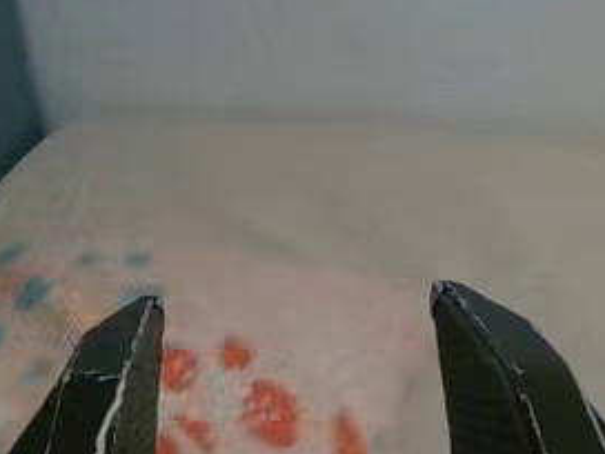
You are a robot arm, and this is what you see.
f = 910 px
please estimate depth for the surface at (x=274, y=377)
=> 0.520 m
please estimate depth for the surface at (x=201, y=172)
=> 0.880 m
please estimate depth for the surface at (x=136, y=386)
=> 0.097 m
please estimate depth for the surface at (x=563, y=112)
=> 0.927 m
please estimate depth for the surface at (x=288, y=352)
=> 0.543 m
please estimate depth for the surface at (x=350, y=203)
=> 0.837 m
